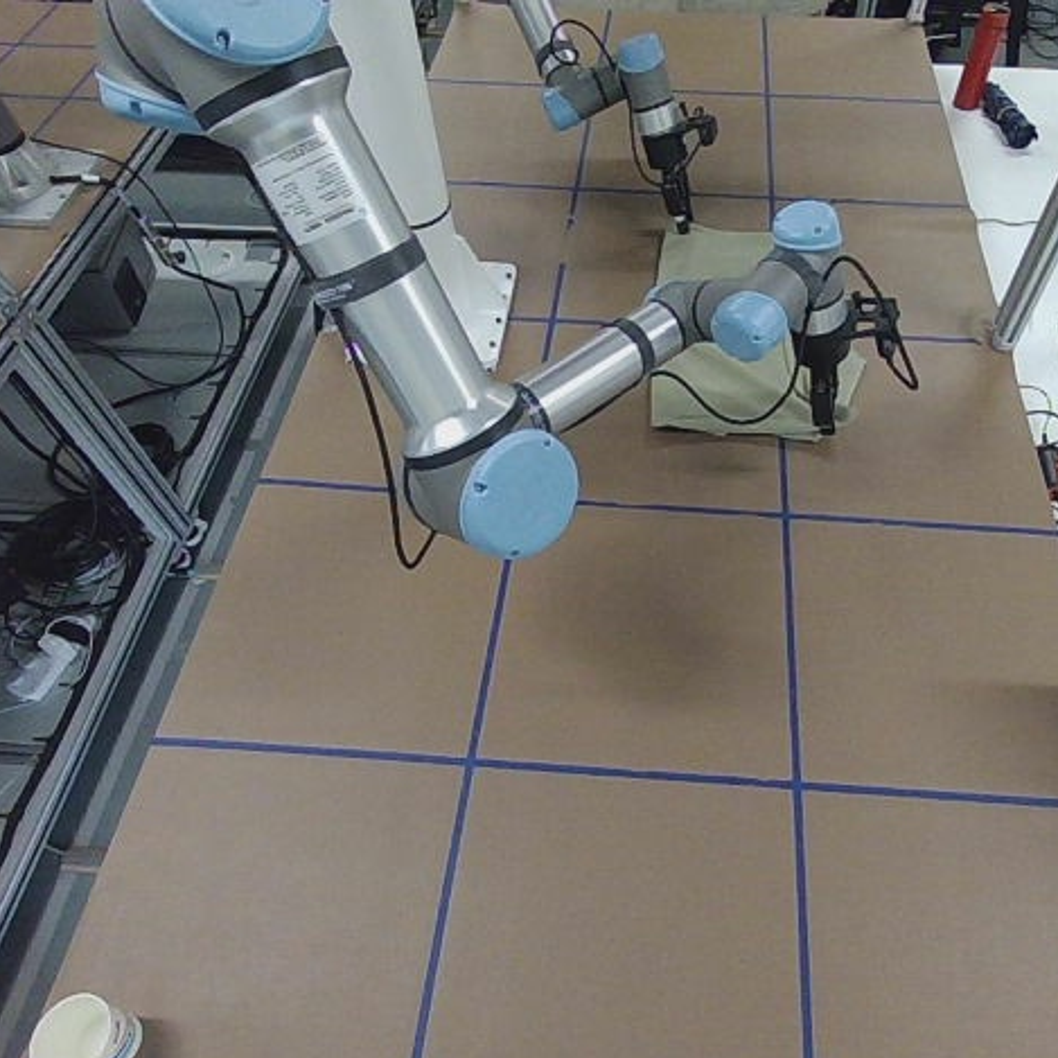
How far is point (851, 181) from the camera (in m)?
1.722
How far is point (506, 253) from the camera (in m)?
1.581
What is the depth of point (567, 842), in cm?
96.5
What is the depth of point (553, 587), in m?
1.160
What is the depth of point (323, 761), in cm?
101.7
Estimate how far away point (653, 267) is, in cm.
156.2
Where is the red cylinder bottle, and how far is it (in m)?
(986, 34), 1.950 m
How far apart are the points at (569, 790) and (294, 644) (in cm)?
42.3
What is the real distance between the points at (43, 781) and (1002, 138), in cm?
256.2
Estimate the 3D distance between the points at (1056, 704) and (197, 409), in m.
2.215
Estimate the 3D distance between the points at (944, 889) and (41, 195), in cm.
204.1
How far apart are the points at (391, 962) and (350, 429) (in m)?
0.784
